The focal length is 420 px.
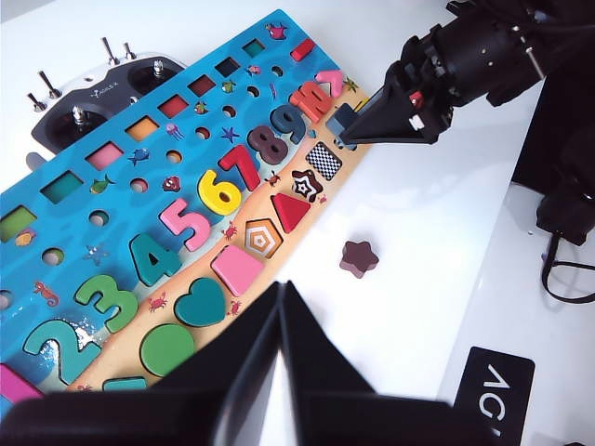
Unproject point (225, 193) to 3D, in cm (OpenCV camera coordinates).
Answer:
(-6.6, -2.5, 34.7)

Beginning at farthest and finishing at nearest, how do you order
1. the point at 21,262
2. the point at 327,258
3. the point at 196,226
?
1. the point at 327,258
2. the point at 196,226
3. the point at 21,262

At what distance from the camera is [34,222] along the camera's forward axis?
28.0cm

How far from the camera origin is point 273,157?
1.247 ft

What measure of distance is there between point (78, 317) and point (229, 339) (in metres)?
0.23

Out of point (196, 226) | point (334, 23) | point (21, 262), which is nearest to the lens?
point (21, 262)

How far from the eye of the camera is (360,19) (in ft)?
1.88

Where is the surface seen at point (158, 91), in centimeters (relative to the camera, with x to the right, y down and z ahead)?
(-12.4, -11.2, 35.9)

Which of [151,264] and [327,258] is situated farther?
[327,258]

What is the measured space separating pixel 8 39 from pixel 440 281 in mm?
449

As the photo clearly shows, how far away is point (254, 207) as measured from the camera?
36.1 cm

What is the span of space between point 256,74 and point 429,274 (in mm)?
254

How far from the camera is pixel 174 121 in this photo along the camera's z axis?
35.5cm

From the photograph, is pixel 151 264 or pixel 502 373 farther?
pixel 502 373

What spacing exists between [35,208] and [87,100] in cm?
11.7

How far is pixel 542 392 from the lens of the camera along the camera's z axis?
15.08 inches

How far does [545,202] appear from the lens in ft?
1.64

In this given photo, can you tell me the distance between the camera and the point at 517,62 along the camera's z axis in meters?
0.26

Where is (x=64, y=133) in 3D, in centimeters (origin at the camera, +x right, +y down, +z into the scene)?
(-19.0, -7.2, 33.5)

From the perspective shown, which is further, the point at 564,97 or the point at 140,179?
the point at 564,97

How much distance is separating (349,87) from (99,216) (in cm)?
30.0

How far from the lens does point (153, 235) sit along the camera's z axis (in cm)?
31.1

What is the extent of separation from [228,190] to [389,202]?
0.17 metres
